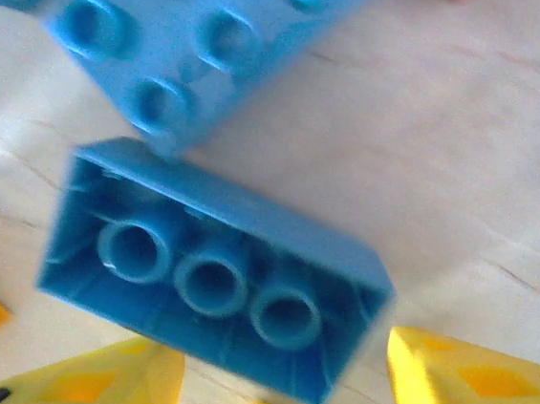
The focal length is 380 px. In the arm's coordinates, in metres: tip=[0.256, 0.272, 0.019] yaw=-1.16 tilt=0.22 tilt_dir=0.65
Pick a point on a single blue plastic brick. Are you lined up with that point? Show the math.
Single blue plastic brick: pixel (216, 271)
Going straight down, the gripper lands at: (284, 347)
Gap right in the picture ≈ -0.015 m
Gap up in the picture ≈ 0.022 m
Picture right, in the arm's axes = (cos(yaw), sin(yaw)) = (cos(-1.16), sin(-1.16)) = (0.399, -0.917)
Picture up, in the arm's axes = (-sin(yaw), cos(yaw)) = (0.917, 0.399)
Move = gap right * picture right + gap up * picture up = -0.015 * (0.399, -0.917) + 0.022 * (0.917, 0.399) = (0.014, 0.023) m
Target = tip + move = (0.256, 0.272) + (0.014, 0.023) = (0.270, 0.295) m
Distance to move = sqrt(0.014^2 + 0.023^2) = 0.027 m
Lined up (within 0.02 m)? 0.027 >= 0.02, so no
